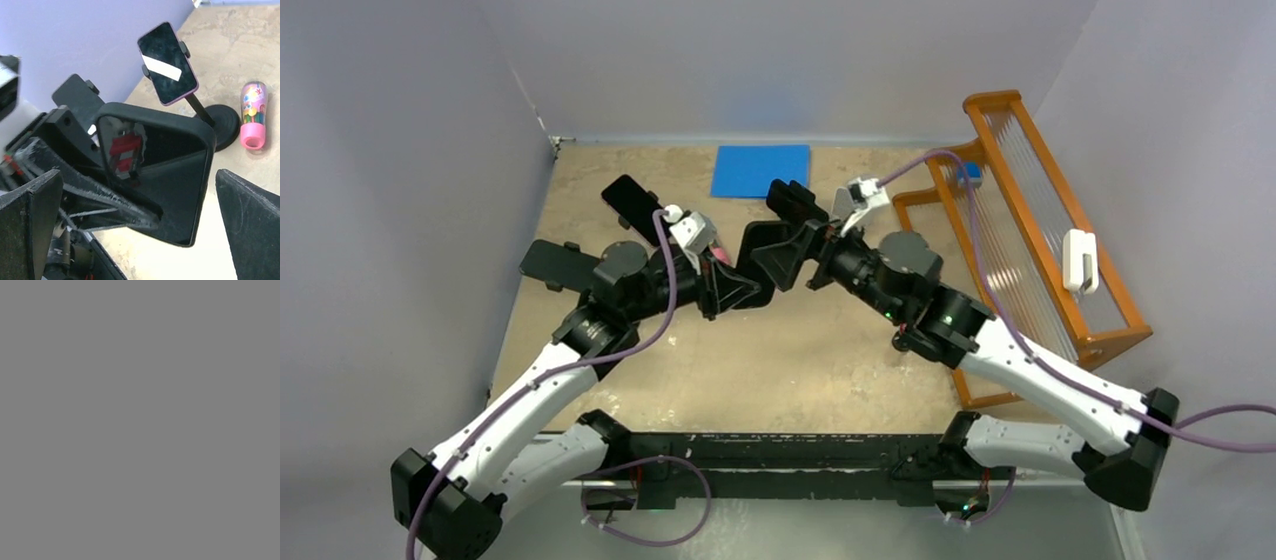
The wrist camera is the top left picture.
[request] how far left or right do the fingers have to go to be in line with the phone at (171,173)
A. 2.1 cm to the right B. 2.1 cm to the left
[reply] A.
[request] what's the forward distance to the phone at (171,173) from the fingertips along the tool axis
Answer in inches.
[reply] 0.5 in.
